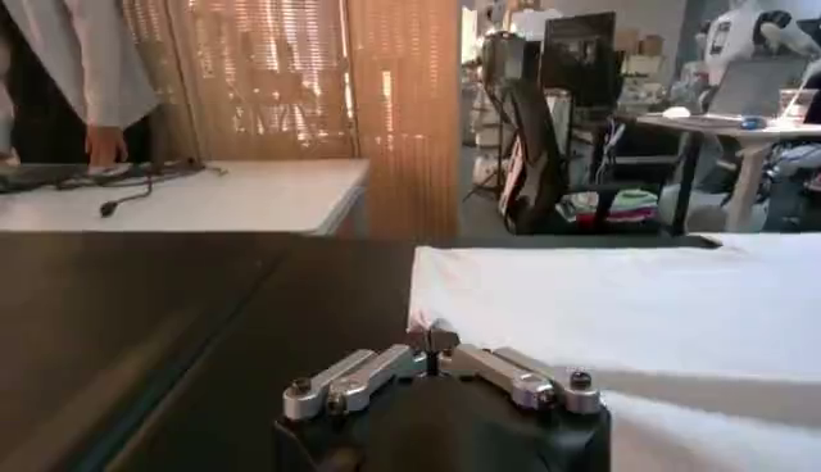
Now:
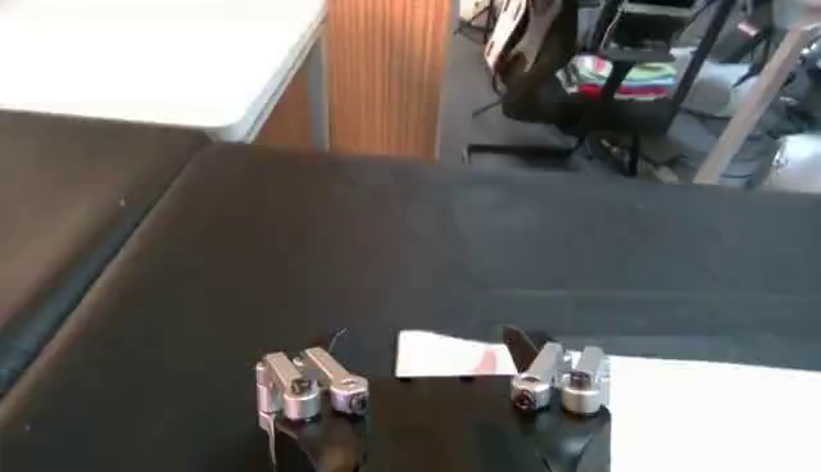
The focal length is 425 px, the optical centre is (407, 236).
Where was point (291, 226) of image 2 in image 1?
[359, 268]
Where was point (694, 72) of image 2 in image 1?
[685, 201]
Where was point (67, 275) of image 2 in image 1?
[235, 292]
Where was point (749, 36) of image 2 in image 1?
[730, 170]
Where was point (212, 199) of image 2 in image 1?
[309, 260]
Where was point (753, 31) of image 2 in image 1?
[731, 166]
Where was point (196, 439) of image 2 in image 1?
[319, 344]
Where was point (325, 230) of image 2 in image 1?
[379, 269]
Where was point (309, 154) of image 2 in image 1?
[365, 238]
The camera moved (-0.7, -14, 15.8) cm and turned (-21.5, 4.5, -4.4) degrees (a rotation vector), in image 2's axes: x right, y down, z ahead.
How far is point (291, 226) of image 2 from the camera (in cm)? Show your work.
Same point in image 1: (359, 268)
Lens distortion: small
Without the rotation = (359, 268) rotated by (21.5, -4.5, 4.4) degrees = (325, 98)
Disparity in y = 98 - 226 = -128 px
Pixels from centre = 98 - 236 = -138 px
Depth = (focal length · move down - pixels from centre · move ahead) / disparity = (425 · (-14) - (-138) · 15.8) / (-128) = (-5950 - (-2180.4)) / (-128) = -3769.6 / (-128) = 29.4 cm
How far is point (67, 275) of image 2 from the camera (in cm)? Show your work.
Same point in image 1: (235, 292)
Lens distortion: small
Without the rotation = (235, 292) rotated by (21.5, -4.5, 4.4) degrees = (191, 113)
Disparity in y = 113 - 275 = -162 px
Pixels from centre = 113 - 236 = -123 px
Depth = (focal length · move down - pixels from centre · move ahead) / disparity = (425 · (-14) - (-123) · 15.8) / (-162) = (-5950 - (-1943.4)) / (-162) = -4006.6 / (-162) = 24.7 cm
